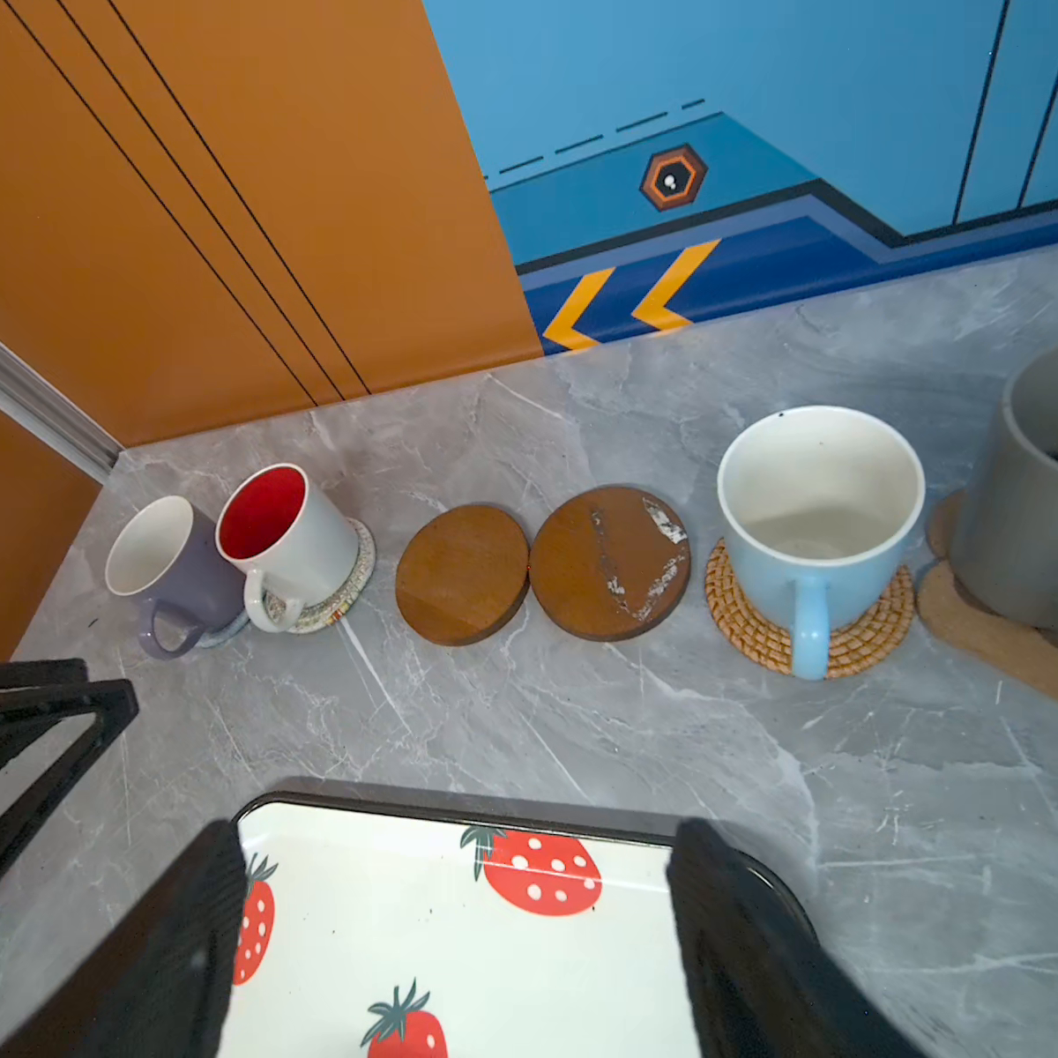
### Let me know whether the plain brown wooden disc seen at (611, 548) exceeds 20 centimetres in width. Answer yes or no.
no

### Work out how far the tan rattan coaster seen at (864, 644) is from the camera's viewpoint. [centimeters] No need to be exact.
roughly 33 centimetres

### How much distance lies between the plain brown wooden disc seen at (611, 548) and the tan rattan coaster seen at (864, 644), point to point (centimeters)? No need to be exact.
roughly 15 centimetres

